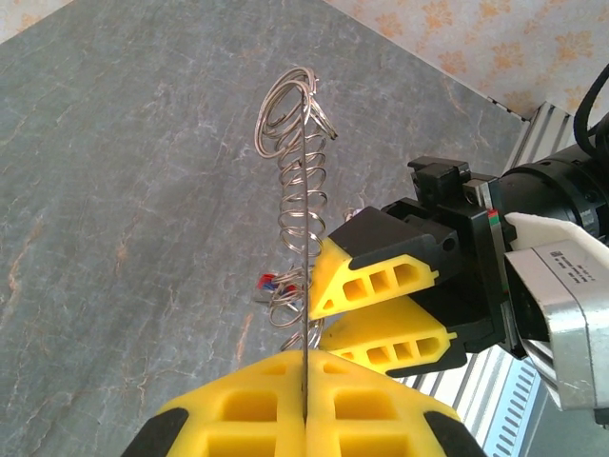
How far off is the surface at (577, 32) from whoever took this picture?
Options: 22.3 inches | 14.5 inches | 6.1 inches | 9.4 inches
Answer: 22.3 inches
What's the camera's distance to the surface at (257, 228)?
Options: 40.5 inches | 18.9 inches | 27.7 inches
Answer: 18.9 inches
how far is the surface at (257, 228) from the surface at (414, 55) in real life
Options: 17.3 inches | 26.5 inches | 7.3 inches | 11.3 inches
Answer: 17.3 inches
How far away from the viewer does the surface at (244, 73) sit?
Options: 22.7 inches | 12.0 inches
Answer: 22.7 inches
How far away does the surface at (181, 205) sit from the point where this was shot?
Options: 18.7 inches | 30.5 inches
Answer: 18.7 inches
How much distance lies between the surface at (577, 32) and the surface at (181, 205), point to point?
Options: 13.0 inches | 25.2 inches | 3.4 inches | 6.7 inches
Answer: 25.2 inches
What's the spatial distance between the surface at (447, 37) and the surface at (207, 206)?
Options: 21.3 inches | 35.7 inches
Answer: 21.3 inches
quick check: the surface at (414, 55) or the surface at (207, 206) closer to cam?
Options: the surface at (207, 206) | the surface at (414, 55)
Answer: the surface at (207, 206)
